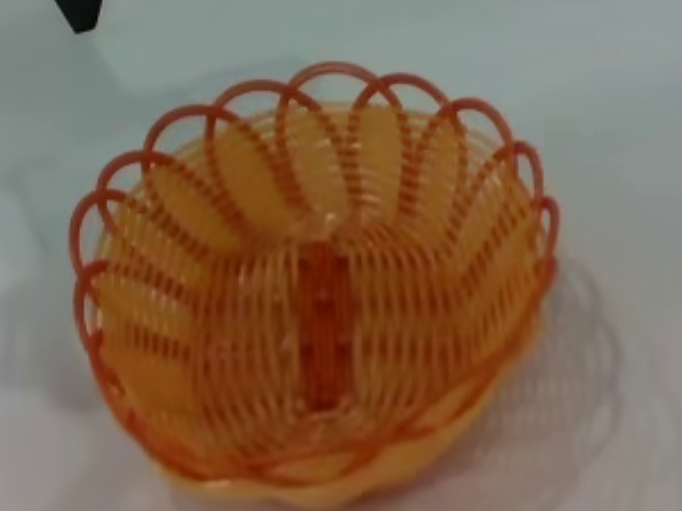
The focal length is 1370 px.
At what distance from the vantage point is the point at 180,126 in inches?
22.01

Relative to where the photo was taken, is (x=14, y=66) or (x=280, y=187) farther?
(x=14, y=66)

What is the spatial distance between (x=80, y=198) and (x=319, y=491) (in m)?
0.215

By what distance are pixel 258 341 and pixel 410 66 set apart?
0.212m

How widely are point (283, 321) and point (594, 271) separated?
0.362 feet

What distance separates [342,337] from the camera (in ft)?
1.353

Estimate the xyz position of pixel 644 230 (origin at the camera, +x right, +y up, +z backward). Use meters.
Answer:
(0.104, 0.009, -0.476)

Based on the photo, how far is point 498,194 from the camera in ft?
1.410

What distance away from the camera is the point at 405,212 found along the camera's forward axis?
0.450 meters

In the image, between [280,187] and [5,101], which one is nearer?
[280,187]

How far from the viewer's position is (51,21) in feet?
2.183

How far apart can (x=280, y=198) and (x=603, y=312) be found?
11.0 cm

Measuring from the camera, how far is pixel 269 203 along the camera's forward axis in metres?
0.452

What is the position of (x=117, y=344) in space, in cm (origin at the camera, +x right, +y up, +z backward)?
(-6.4, -2.5, -39.7)

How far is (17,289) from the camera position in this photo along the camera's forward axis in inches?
19.14

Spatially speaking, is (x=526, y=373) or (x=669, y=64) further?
(x=669, y=64)

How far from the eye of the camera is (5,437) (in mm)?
424
